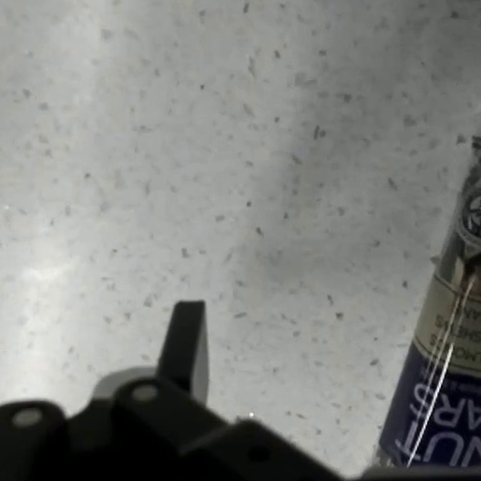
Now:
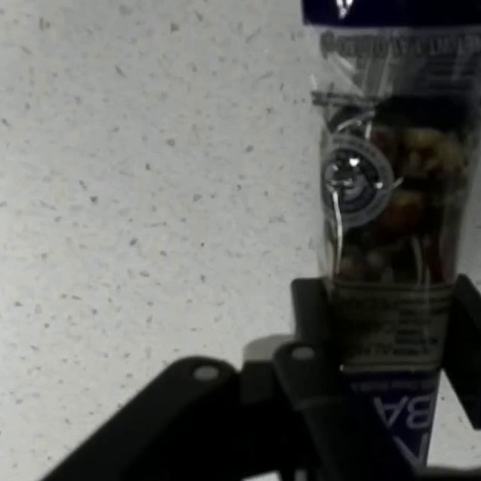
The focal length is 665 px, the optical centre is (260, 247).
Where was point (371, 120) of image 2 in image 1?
moved
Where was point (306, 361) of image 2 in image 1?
on the gripper
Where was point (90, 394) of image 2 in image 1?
out of view
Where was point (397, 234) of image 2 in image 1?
moved
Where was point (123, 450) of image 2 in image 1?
on the gripper
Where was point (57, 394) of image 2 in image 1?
out of view
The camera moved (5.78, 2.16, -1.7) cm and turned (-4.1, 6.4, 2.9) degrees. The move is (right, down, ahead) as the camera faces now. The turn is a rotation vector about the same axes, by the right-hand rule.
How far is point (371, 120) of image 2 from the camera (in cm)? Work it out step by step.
Match in image 1: it moved, so can't triangulate
Depth by eye ~ 12.7 cm
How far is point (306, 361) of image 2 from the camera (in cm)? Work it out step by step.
Match in image 1: it moves with the camera, so can't triangulate
Depth by eye ~ 12.3 cm
